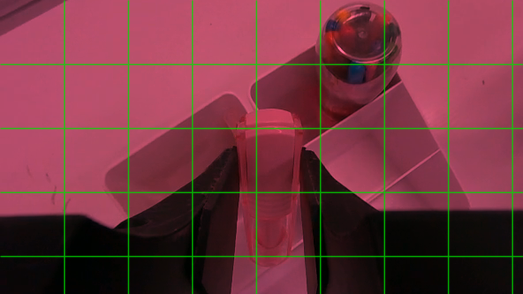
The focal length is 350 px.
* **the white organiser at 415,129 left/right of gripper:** right
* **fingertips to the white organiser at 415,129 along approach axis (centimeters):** 7
